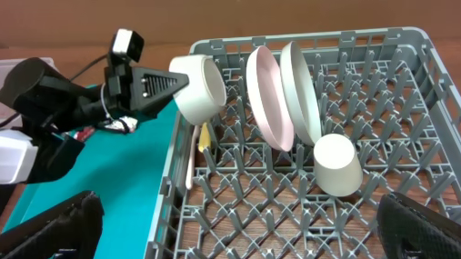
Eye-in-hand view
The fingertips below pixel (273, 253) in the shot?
no
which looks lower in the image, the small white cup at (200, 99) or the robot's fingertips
the robot's fingertips
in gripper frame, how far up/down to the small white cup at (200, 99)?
112 mm down
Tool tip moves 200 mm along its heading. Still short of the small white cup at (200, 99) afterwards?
yes
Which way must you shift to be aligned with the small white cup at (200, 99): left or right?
left
